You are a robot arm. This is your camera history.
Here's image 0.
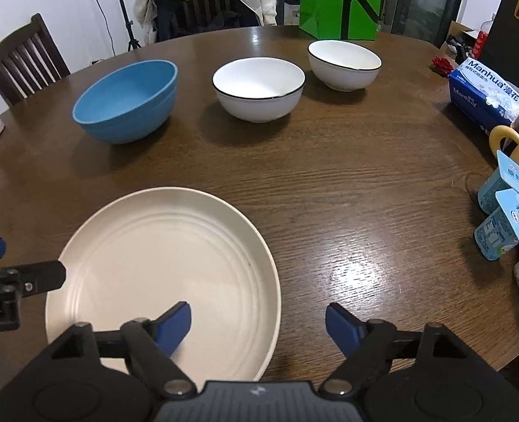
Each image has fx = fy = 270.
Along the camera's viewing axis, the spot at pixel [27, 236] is 0.260 m out.
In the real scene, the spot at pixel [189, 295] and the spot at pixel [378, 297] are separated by 0.163 m, point to point.
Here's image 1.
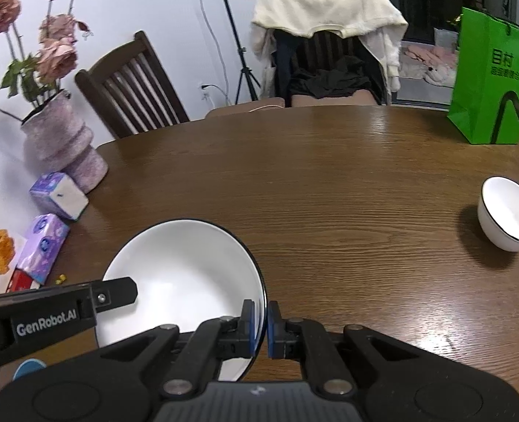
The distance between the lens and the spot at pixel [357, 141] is 0.469 m.
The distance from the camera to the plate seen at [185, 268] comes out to 0.171 m.
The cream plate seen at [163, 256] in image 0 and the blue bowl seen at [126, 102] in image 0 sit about 0.271 m from each other.
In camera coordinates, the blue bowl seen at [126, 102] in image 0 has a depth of 0.356 m.
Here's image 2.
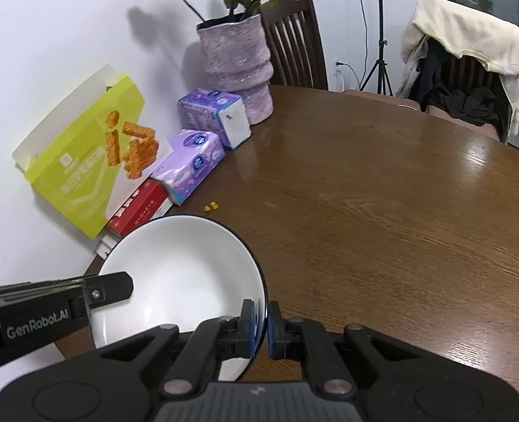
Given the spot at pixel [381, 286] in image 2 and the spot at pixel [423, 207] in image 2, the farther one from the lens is the spot at pixel [423, 207] in image 2.
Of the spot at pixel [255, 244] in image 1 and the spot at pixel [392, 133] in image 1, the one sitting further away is the spot at pixel [392, 133] in image 1.
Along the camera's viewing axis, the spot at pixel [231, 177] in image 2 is 0.493 m out.
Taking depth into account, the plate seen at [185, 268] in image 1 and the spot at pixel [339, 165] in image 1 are 0.338 m apart.
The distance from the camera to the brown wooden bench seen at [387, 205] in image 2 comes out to 0.394 m.
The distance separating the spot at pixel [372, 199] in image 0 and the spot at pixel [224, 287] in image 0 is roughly 0.178 m.
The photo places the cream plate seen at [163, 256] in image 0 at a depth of 0.227 m.
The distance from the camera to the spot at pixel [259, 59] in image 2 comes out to 0.471 m.
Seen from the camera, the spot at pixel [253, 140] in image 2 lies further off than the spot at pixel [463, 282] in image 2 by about 0.259 m.
